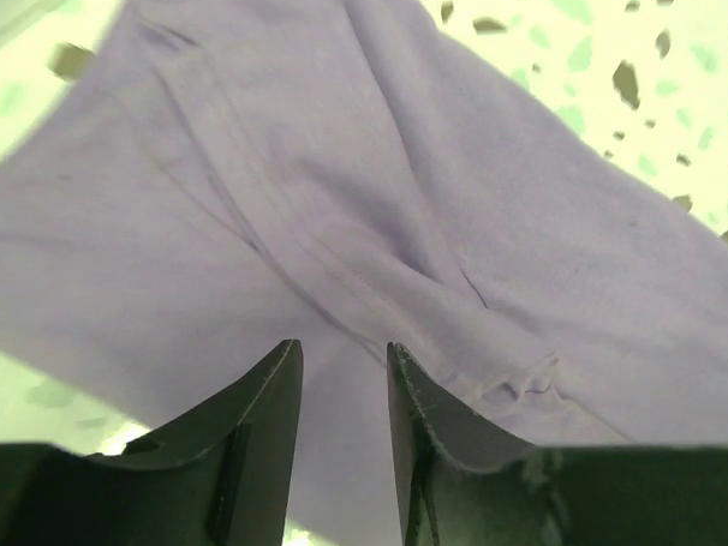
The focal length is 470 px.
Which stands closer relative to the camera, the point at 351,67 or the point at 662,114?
the point at 351,67

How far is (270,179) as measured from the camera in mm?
205

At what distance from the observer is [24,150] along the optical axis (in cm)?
19.1

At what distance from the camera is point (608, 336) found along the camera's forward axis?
226mm

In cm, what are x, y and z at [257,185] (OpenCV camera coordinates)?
(-4.6, -3.8, 20.4)

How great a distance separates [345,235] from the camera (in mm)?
209

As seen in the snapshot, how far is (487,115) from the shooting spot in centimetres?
22.2

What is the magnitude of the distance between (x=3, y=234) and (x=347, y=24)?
171 millimetres

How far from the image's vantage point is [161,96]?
0.199 metres

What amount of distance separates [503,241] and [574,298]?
0.045m

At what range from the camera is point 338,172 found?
0.688ft

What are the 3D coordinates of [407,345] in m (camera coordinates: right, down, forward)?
(0.020, 0.033, 0.212)

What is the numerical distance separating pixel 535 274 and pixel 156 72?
192 mm

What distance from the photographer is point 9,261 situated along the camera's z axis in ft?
0.617

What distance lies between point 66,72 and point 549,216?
0.223 metres

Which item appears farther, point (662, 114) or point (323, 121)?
point (662, 114)

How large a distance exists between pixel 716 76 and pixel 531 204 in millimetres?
129

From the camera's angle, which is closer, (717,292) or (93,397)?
(93,397)

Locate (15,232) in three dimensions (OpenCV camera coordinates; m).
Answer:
(-0.141, -0.016, 0.189)

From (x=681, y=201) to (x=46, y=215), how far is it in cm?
29.8

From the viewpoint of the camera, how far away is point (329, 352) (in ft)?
0.678
